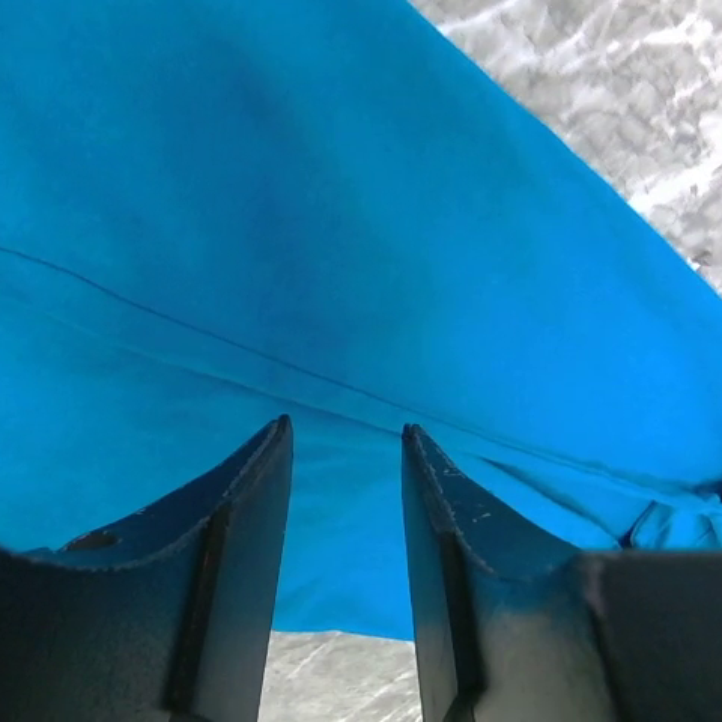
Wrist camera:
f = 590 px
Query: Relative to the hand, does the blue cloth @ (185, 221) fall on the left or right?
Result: Left, no doubt.
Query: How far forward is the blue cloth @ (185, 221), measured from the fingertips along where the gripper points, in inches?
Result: 1.8 in or so.
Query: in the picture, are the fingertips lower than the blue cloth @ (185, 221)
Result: Yes.
